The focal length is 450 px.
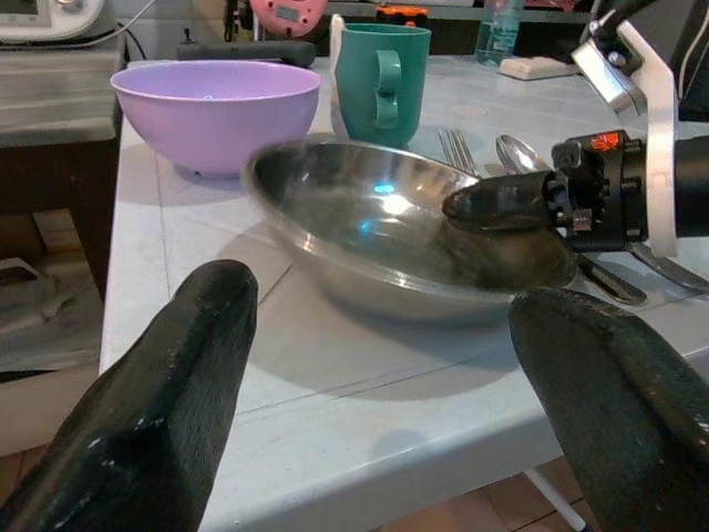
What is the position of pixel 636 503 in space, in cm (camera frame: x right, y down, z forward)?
(3.9, 3.4, 6.4)

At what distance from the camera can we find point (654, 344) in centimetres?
6.9

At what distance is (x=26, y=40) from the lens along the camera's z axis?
655 mm

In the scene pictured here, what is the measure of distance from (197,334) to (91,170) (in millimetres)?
463

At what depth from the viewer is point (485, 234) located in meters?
0.257

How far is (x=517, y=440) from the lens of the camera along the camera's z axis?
0.172 metres

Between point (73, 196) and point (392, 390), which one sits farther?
point (73, 196)

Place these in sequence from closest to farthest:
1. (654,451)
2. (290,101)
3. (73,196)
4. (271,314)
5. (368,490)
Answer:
1. (654,451)
2. (368,490)
3. (271,314)
4. (290,101)
5. (73,196)

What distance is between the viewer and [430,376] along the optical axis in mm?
176

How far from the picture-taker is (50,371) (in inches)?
32.07

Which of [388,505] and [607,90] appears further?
[607,90]

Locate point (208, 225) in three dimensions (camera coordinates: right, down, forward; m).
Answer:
(-0.089, -0.022, 0.262)

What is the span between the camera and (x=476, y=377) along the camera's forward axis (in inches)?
6.96

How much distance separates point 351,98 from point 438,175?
0.116 metres

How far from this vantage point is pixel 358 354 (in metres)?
0.182

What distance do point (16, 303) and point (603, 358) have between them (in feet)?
3.413

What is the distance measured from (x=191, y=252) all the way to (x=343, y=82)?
0.640 ft

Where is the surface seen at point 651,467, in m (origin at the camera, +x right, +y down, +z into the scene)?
(0.040, 0.028, 0.061)

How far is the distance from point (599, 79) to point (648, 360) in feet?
0.660

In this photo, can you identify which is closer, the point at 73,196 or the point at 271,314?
the point at 271,314

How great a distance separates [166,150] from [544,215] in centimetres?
24.4

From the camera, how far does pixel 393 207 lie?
280mm

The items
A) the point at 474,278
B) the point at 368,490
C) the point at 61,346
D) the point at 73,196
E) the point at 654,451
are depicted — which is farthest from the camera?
the point at 61,346
